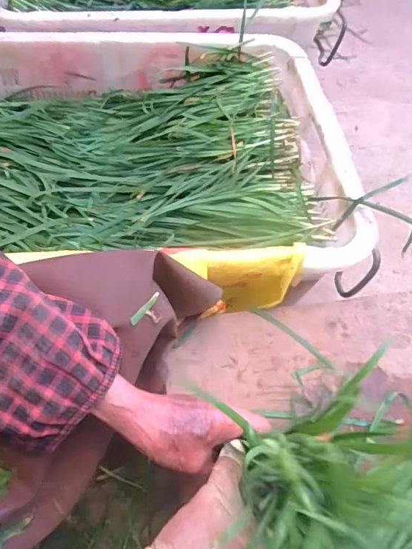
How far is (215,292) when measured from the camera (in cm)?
50.9

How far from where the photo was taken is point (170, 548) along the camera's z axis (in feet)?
1.155

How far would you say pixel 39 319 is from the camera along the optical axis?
34.0 cm

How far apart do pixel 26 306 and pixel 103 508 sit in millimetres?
498

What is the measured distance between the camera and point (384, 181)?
3.799 feet

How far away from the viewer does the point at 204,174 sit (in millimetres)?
681

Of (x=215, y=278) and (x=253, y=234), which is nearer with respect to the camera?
(x=215, y=278)

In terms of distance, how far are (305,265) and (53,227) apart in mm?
343

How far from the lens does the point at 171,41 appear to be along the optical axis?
0.740 m

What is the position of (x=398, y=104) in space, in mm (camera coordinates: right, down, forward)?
(555, -503, 1334)

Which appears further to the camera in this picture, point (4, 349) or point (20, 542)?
point (20, 542)

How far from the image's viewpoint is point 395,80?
137.3cm

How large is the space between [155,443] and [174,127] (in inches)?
21.13

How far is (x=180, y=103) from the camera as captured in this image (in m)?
0.761

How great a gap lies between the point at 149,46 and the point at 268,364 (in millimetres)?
567

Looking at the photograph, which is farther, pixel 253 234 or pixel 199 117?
pixel 199 117

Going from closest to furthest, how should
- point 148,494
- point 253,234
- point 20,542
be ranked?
point 20,542, point 253,234, point 148,494

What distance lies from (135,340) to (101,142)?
0.433 metres

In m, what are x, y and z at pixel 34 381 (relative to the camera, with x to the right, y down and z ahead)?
(-0.137, 0.084, 0.342)

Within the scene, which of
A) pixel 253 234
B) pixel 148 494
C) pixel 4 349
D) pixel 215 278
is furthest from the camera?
pixel 148 494

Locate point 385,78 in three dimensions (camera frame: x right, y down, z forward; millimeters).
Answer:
(535, -598, 1373)

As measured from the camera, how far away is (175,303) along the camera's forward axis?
0.508m

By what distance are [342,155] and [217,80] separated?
274 mm
